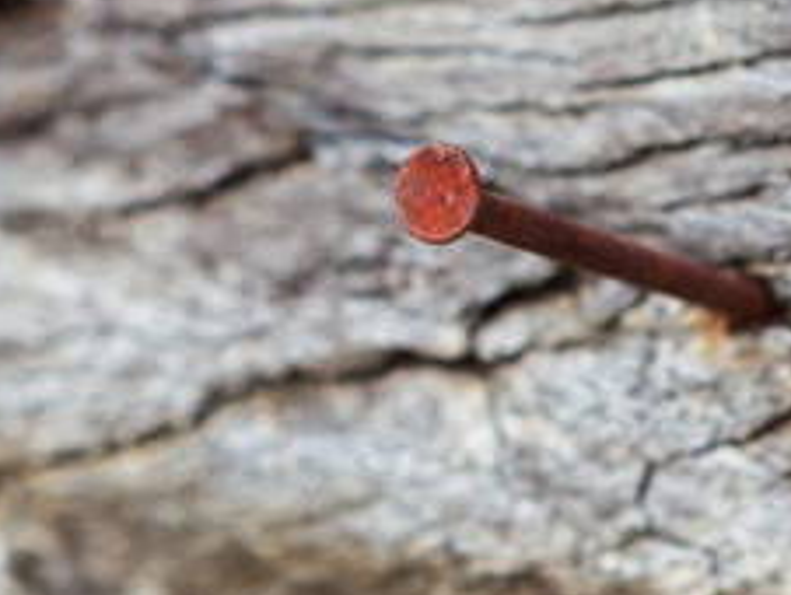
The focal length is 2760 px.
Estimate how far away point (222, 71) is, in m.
0.309
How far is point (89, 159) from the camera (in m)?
0.314
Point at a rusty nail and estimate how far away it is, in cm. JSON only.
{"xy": [561, 239], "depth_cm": 25.9}
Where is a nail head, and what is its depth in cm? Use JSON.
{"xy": [439, 194], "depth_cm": 25.1}
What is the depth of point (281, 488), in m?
0.305
